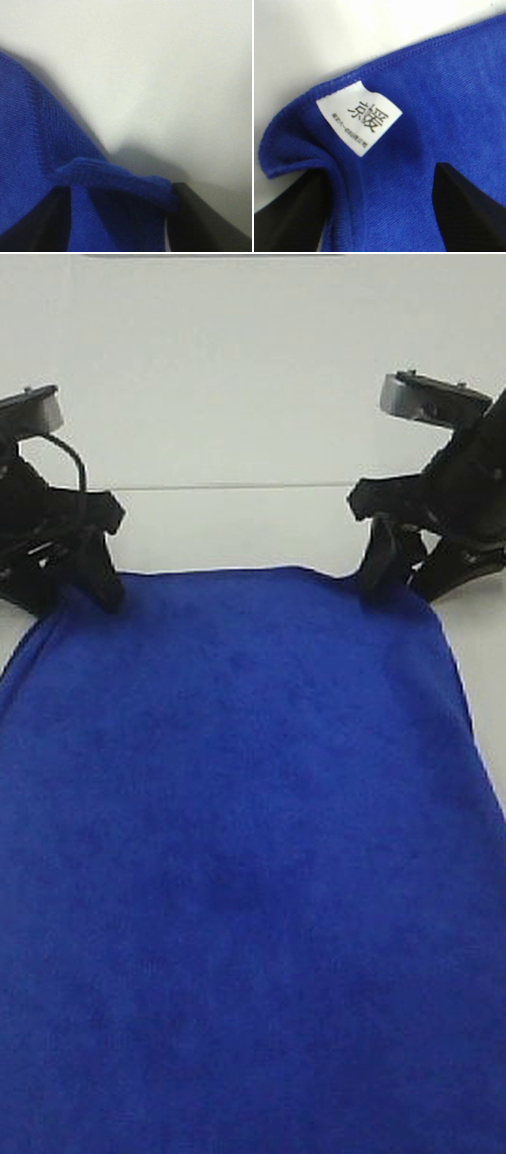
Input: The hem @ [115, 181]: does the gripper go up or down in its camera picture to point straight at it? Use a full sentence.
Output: The gripper, to aim squarely at the hem @ [115, 181], must move in the image up.
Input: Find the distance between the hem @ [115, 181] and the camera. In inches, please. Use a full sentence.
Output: The hem @ [115, 181] lies at roughly 4.4 in from the camera.
